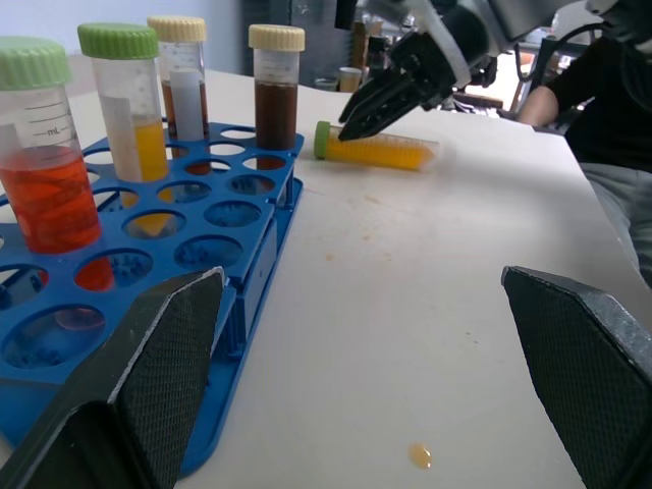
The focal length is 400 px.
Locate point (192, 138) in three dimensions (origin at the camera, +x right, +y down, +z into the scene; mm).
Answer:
(-96, -76, 282)

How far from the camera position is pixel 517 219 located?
322mm

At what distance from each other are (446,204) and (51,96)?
0.277 metres

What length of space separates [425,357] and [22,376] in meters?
0.155

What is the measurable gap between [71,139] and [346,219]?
187mm

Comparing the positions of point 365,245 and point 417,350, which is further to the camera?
point 365,245

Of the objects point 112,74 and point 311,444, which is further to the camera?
point 112,74

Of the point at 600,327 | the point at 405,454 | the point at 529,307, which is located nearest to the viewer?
the point at 600,327

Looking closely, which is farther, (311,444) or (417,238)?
(417,238)

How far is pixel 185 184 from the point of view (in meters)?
0.228

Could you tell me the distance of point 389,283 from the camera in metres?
0.236

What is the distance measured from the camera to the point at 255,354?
18.3 cm

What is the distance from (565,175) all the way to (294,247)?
1.076ft

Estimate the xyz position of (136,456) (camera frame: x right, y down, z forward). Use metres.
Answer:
(-0.029, 0.032, 0.059)

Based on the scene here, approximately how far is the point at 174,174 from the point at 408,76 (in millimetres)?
203

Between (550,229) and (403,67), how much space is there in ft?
0.570

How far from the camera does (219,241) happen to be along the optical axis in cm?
18.1

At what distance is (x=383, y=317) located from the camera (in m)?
0.211

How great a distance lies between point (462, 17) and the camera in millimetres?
301

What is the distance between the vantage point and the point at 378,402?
0.547 feet

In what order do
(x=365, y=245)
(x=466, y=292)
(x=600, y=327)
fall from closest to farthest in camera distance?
1. (x=600, y=327)
2. (x=466, y=292)
3. (x=365, y=245)

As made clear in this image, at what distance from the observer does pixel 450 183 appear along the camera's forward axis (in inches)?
14.49

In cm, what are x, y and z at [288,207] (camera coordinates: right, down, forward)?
(-2.8, -2.8, 29.4)
